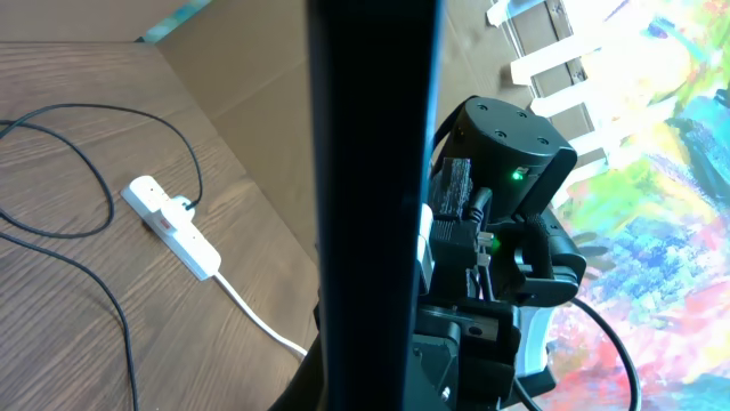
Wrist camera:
For the black plug @ x=189, y=206 versus point x=120, y=254, closer to the camera is point x=120, y=254.
For point x=181, y=244 versus point x=651, y=279, closer to the camera is point x=181, y=244.
For point x=653, y=361 versus point x=63, y=31, closer to the camera is point x=63, y=31.
The estimated distance from the black plug @ x=189, y=206 to point x=653, y=361 is 150.5cm.
From where the picture was taken, point x=116, y=377 is about 46.0cm away.
The depth of point x=67, y=377 is 41.5cm.
